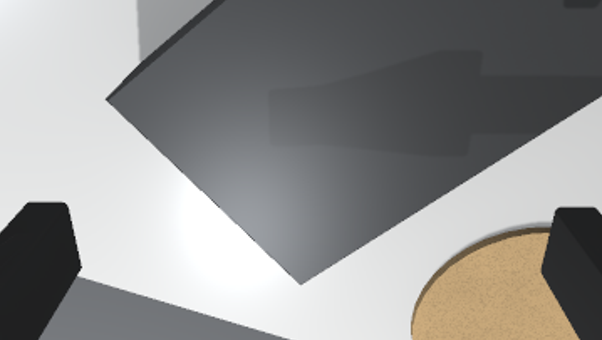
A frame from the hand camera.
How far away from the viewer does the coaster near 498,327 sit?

Roughly 236 mm.

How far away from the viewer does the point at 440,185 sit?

Roughly 164 mm.

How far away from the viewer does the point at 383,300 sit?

Roughly 234 mm.

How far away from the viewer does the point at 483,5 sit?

Roughly 135 mm.

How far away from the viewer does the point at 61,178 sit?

Roughly 206 mm.

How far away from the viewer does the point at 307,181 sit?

Roughly 164 mm.

